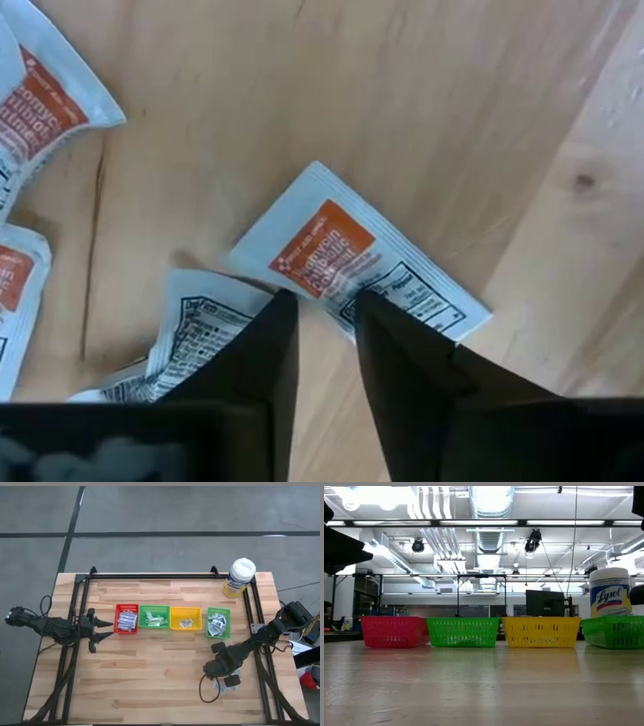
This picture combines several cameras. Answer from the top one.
1. what depth is the black-printed packet seen at (204, 334) at
I need it in millimeters. Format: JSON
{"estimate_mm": 108}
2. Kindly provide the distance between the spot at (131, 127) and the black-printed packet seen at (204, 334). I need it in millimeters. Format: JSON
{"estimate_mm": 52}
3. I need the actual distance from the spot at (385, 41) to the spot at (561, 332), not the on-screen one. I need it in millimeters. Format: JSON
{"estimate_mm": 87}
4. Quick one: the spot at (385, 41) nearer the lens than the spot at (449, 298)? Format: JSON
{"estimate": true}
